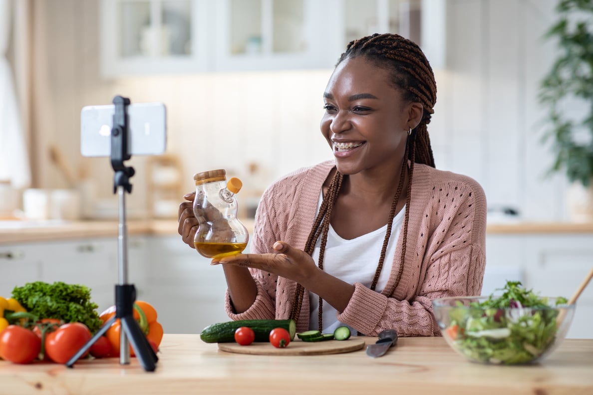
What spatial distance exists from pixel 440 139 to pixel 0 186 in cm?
233

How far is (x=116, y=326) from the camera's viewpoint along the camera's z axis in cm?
116

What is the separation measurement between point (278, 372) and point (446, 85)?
3.23 metres

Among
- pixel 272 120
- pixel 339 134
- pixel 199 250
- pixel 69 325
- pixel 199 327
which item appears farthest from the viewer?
pixel 272 120

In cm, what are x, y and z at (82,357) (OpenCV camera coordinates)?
(-35, 26, 117)

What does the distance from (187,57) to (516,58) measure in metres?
1.83

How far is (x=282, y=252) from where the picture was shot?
4.37ft

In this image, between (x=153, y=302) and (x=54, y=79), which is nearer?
(x=153, y=302)

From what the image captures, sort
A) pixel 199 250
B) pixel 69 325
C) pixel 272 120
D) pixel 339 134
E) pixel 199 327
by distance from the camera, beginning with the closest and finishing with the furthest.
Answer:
1. pixel 69 325
2. pixel 199 250
3. pixel 339 134
4. pixel 199 327
5. pixel 272 120

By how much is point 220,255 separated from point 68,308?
0.29m

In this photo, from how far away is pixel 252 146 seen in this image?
4242mm

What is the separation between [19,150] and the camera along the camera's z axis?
379cm

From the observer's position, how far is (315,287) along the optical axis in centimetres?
152

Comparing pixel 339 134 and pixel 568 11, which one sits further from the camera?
pixel 568 11

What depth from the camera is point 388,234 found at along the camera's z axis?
179 centimetres

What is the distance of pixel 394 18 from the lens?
3818 mm

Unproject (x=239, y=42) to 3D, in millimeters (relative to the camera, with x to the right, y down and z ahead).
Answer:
(-311, -850, 3928)

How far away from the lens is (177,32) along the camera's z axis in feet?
13.0

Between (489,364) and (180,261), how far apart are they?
2.65 meters

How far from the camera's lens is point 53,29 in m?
4.33

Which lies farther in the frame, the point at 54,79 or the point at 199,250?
the point at 54,79

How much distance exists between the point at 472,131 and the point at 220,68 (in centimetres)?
145

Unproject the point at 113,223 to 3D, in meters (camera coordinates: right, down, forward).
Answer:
(-0.92, 0.13, 3.60)
